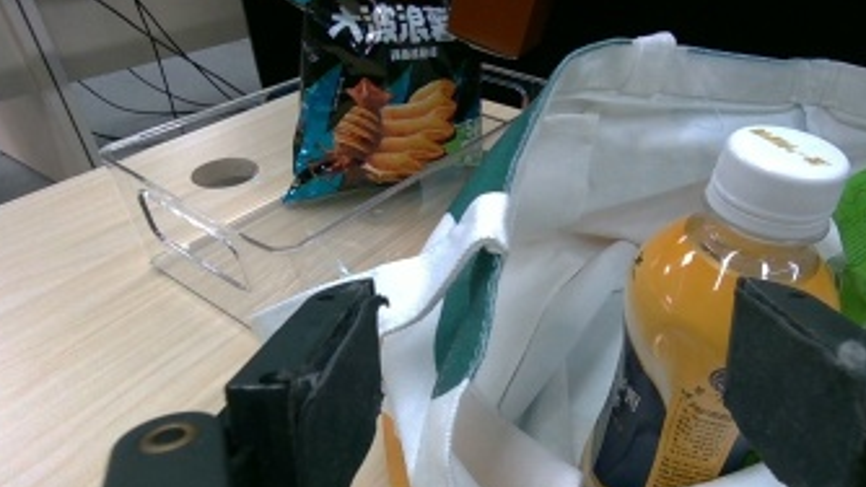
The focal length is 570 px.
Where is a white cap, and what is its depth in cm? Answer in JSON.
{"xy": [784, 169], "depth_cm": 12.9}
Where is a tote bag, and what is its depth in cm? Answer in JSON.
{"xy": [626, 123], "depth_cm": 29.9}
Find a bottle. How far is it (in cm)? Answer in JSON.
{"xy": [665, 444], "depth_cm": 18.1}
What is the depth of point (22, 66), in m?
1.249
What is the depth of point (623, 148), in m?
0.306
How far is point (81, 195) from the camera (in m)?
0.405
